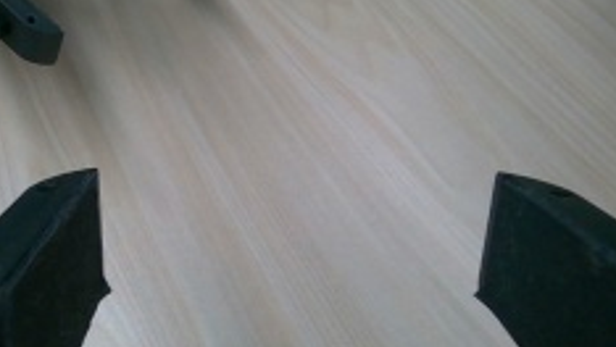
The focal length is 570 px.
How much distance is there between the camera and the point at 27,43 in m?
0.207

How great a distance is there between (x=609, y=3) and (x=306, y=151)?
19.4cm

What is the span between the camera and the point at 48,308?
73 mm

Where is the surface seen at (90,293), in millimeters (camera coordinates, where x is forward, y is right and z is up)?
(91, -36, -20)

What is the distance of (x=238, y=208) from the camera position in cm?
24.5

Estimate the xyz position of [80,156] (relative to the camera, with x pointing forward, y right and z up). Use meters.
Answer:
(0.257, -0.107, 0.008)

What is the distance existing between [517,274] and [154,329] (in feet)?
0.508

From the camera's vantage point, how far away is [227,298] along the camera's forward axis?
0.729 feet

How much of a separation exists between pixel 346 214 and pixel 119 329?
0.338 ft

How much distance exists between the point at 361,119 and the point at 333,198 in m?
0.047

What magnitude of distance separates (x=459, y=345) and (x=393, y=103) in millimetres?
117

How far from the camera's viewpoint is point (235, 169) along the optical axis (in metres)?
0.257

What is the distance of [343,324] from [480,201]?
0.268 ft

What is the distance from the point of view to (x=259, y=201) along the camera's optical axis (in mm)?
248

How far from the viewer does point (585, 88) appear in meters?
0.293

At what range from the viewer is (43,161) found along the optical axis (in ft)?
0.834

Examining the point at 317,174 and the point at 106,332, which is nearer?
the point at 106,332

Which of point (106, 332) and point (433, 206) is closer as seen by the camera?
point (106, 332)

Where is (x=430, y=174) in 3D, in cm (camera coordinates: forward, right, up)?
(26.0, 5.3, 0.0)

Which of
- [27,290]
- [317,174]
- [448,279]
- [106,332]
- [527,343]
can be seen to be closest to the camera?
[27,290]

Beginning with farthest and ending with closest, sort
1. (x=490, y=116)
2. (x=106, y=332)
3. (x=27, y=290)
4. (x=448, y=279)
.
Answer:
1. (x=490, y=116)
2. (x=448, y=279)
3. (x=106, y=332)
4. (x=27, y=290)

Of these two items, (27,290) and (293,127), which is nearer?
(27,290)

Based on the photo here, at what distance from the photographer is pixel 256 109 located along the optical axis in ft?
0.909
